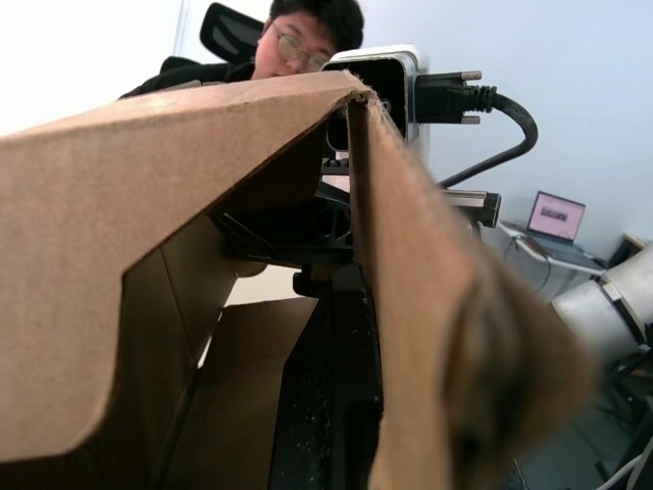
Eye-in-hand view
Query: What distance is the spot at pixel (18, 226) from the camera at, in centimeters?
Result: 6.5 centimeters
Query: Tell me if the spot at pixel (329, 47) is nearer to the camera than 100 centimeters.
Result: Yes
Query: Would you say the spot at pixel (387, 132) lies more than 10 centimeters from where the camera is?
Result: No
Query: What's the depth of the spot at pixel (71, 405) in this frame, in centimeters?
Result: 6.6 centimeters
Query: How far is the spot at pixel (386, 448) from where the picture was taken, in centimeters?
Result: 6.0 centimeters
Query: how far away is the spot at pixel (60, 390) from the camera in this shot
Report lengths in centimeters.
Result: 6.6 centimeters
